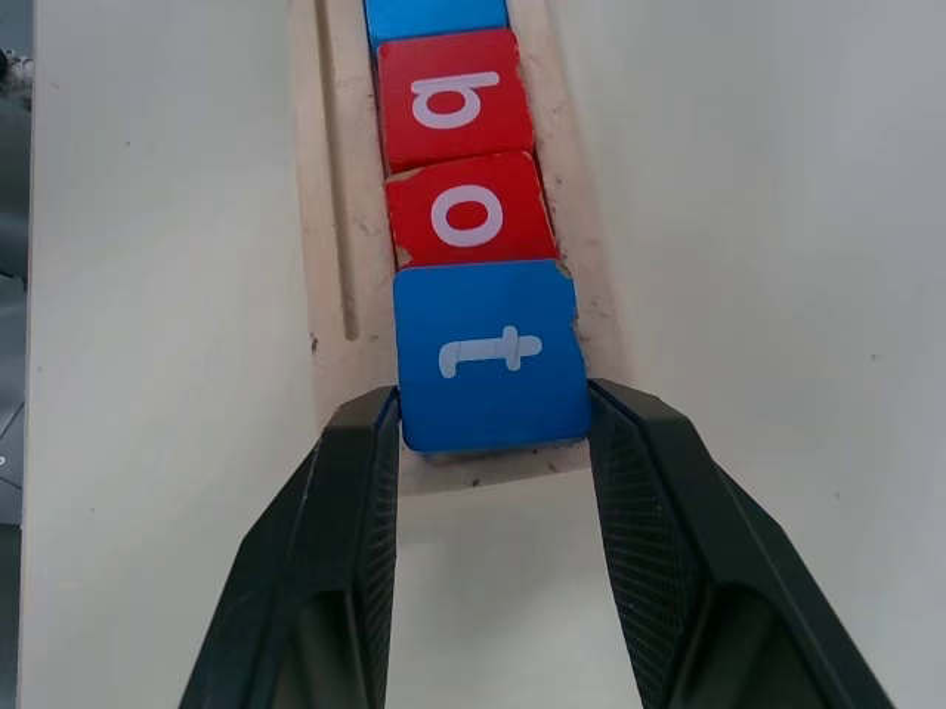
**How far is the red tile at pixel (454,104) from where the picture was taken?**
10.9 centimetres

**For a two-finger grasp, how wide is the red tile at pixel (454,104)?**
2.7 centimetres

